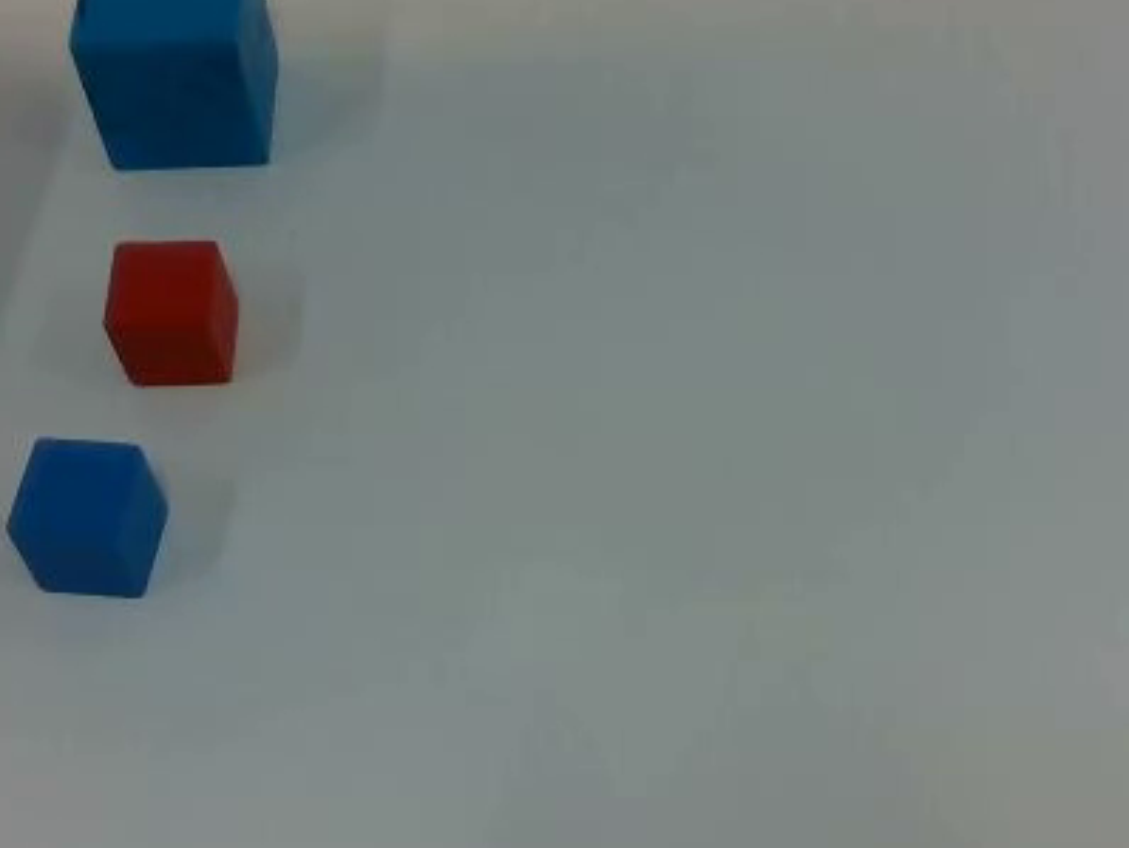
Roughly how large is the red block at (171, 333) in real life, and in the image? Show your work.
Real size ≈ 4.0 cm
Edge pixels: (171, 242), (171, 384)
Apparent size = 384 − 242 = 142 px
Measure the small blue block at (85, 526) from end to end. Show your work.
Real size ≈ 4.0 cm
Edge pixels: (81, 594), (92, 444)
Apparent size = √((92 − 81)² + (594 − 444)²) = 150 px
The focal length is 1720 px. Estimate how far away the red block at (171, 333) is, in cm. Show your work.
Depth = focal length × real size / apparent size = 1720 × 4.0 / 142 = 48.5 cm
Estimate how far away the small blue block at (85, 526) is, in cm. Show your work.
Depth = focal length × real size / apparent size = 1720 × 4.0 / 150 = 45.9 cm
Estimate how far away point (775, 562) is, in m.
0.456
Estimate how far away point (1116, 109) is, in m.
0.528
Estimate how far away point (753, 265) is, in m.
0.508
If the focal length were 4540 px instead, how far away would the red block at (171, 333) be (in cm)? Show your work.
Depth = focal length × real size / apparent size = 4540 × 4.0 / 142 = 127.9 cm
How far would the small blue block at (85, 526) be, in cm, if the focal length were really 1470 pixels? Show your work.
Depth = focal length × real size / apparent size = 1470 × 4.0 / 150 = 39.2 cm
